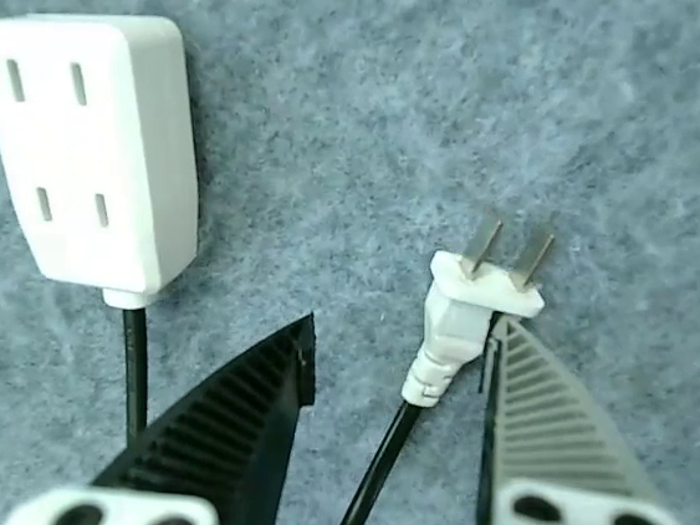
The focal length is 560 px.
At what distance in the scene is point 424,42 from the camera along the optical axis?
0.397 ft

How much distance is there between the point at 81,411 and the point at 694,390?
0.178 m

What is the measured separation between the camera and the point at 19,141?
0.119 m

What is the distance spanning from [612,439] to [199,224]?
0.340 ft

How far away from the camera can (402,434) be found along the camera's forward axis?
162 mm

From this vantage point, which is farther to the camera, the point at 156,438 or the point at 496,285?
the point at 496,285

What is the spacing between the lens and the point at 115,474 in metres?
0.082

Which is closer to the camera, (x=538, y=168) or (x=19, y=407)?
(x=538, y=168)

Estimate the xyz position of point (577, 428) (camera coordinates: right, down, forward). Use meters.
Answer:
(0.038, 0.027, 0.094)

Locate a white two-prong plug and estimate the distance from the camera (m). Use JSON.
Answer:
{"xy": [481, 295], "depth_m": 0.138}

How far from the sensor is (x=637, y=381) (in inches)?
6.20

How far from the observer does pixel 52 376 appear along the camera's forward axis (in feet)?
0.547

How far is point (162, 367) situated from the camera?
0.163 m

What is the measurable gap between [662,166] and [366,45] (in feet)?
0.240

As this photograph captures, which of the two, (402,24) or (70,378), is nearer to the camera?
(402,24)

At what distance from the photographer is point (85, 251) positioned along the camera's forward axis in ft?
0.423

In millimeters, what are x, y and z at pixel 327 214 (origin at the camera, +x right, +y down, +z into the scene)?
(-6, -12, 140)
